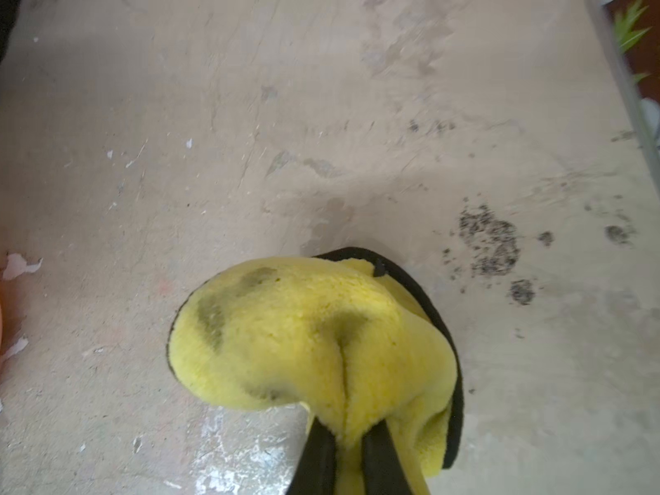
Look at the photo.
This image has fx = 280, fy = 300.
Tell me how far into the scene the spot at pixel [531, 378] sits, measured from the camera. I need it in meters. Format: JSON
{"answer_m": 0.197}
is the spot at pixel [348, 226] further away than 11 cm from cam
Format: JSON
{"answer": true}
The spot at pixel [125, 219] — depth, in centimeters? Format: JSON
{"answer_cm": 24.7}
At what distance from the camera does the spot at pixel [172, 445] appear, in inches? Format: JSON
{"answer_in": 7.9}
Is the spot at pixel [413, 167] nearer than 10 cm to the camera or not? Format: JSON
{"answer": false}
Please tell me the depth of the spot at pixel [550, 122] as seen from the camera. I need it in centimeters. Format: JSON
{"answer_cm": 25.0}
